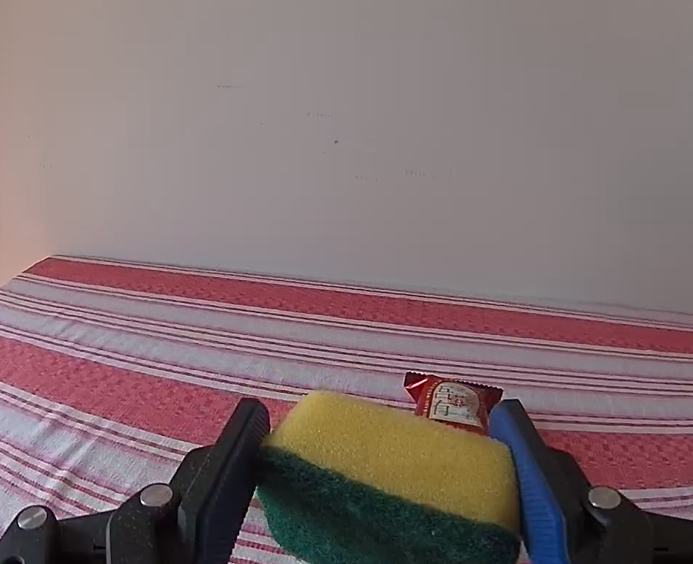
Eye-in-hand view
The distance from the camera to the point at x=337, y=28 is 344 millimeters.
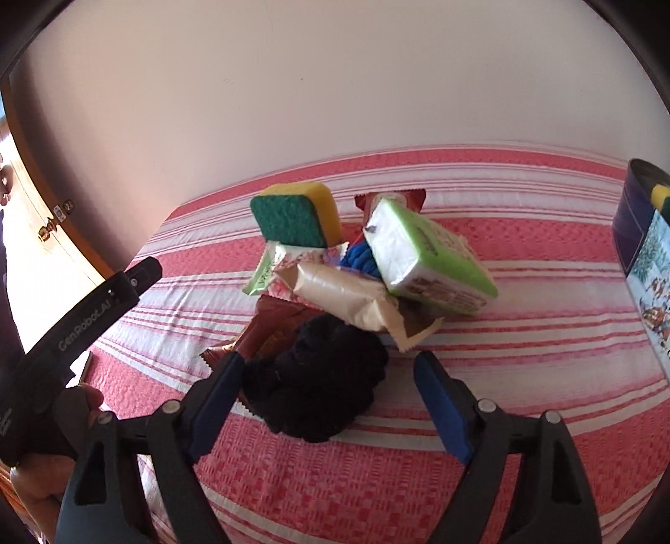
The distance from the camera to the point at x=319, y=76 is 270 millimeters.
